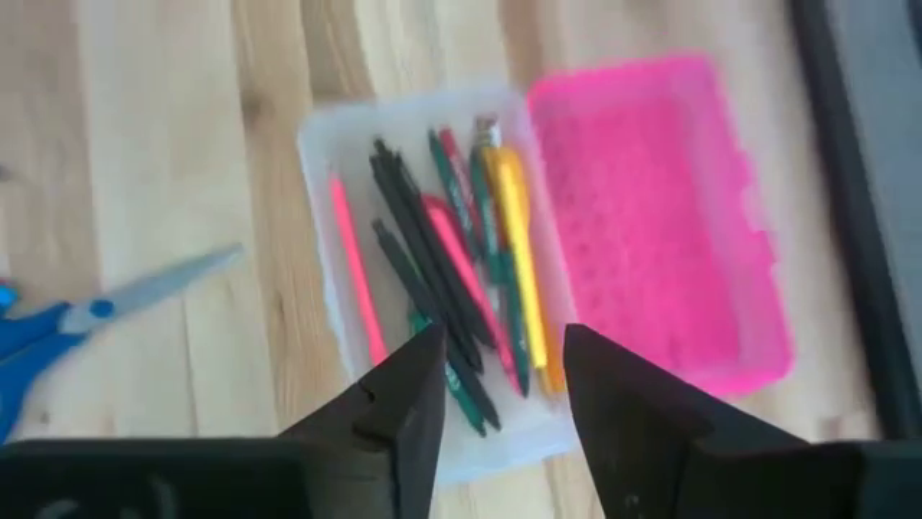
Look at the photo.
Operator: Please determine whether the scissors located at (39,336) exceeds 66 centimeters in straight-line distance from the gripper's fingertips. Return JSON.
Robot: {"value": false}
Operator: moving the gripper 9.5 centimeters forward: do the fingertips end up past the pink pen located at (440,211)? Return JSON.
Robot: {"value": false}
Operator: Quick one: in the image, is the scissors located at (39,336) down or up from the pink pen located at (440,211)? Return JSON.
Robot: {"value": "down"}
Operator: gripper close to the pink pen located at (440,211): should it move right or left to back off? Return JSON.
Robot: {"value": "right"}
